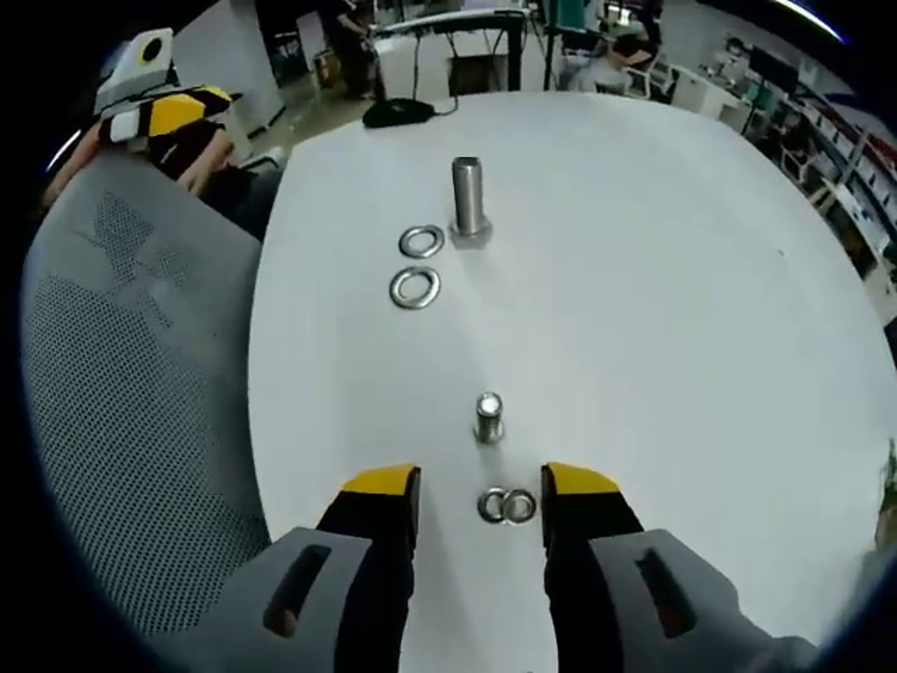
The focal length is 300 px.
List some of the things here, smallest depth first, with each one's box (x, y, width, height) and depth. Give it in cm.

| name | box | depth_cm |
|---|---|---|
| silver metal bolt | [474, 391, 31, 53] | 12.4 |
| silver metal washer | [502, 488, 35, 36] | 13.4 |
| silver metal washer | [477, 487, 30, 37] | 13.7 |
| silver metal washer | [390, 266, 51, 44] | 19.3 |
| silver metal bolt | [451, 157, 41, 90] | 20.3 |
| silver metal washer | [398, 224, 48, 35] | 22.2 |
| black computer mouse | [363, 98, 73, 30] | 33.4 |

